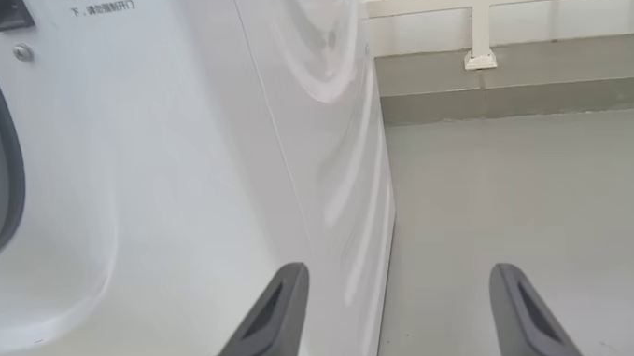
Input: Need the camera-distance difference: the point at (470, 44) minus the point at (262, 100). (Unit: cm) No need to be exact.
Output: 93
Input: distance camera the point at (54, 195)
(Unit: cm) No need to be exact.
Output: 32
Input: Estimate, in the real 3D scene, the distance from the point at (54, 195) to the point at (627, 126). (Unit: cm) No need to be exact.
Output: 103
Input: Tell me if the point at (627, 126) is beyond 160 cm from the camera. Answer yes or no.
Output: No.
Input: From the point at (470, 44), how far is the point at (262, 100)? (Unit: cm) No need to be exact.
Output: 107
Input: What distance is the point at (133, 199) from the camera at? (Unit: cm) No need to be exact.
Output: 28
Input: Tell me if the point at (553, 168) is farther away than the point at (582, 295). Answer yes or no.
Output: Yes.
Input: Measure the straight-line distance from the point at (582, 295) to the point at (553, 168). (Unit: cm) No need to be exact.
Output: 34
